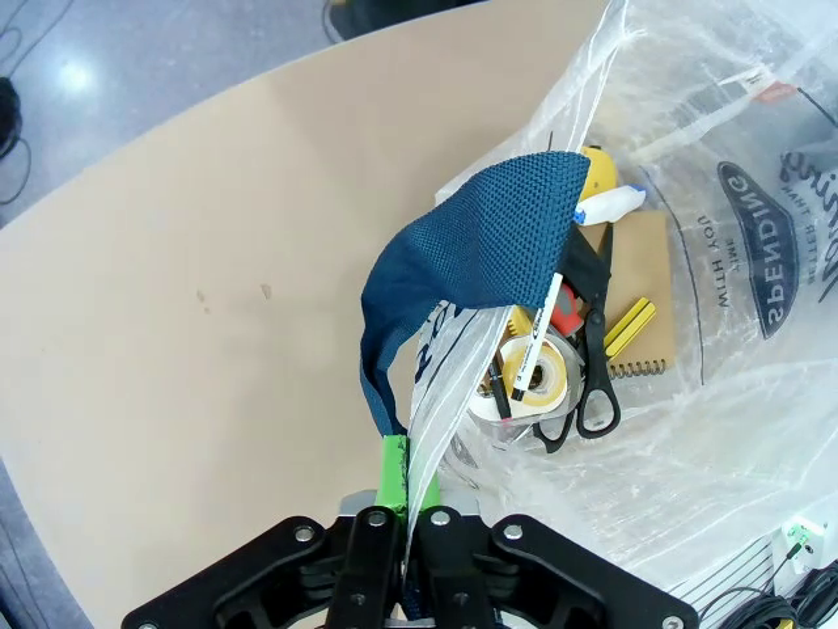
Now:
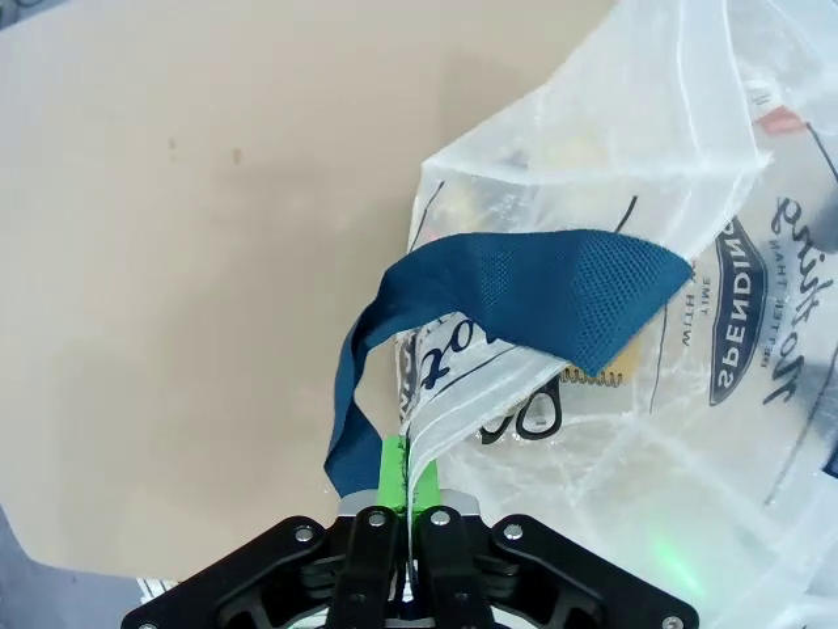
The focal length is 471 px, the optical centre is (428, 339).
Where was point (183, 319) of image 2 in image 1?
[268, 450]
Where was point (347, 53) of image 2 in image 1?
[337, 160]
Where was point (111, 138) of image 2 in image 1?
[146, 302]
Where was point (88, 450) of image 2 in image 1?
hidden
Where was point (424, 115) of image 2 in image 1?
[427, 194]
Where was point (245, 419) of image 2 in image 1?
hidden
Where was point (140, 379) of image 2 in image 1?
[243, 518]
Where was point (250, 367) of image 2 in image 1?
[346, 476]
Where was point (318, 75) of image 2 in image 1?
[319, 189]
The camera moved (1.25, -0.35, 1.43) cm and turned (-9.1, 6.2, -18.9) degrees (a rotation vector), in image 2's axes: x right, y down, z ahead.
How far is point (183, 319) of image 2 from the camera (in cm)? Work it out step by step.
In image 1: (268, 450)
Lens distortion: too large to triangulate
Estimated depth ~ 36.3 cm
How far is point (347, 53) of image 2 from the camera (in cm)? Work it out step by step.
In image 1: (337, 160)
Lens distortion: too large to triangulate
Estimated depth ~ 33.6 cm
